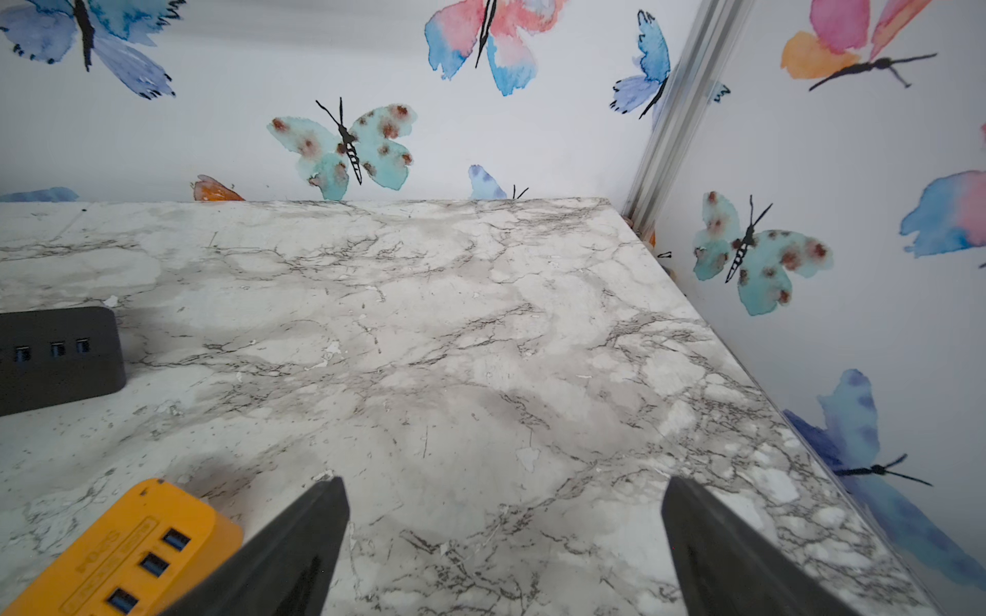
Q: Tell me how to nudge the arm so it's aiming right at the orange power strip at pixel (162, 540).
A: 0.150 m left, 0.069 m down
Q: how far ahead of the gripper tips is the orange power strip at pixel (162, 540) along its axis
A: approx. 0.031 m
